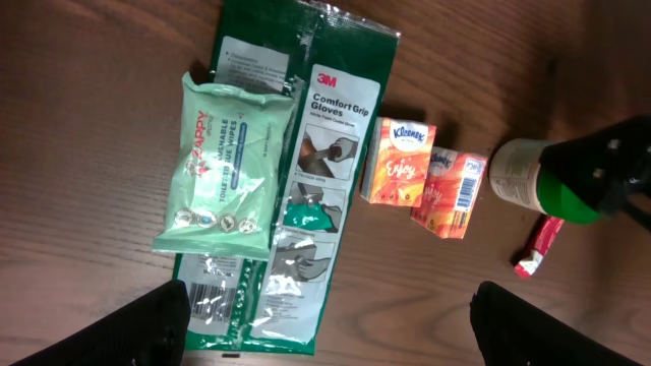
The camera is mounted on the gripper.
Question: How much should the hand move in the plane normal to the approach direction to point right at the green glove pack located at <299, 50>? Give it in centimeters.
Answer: left by 2.2 cm / up by 5.3 cm

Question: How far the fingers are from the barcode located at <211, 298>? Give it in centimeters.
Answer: 21.3 cm

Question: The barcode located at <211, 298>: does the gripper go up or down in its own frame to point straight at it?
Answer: down

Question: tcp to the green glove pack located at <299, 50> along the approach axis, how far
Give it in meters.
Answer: 0.202 m

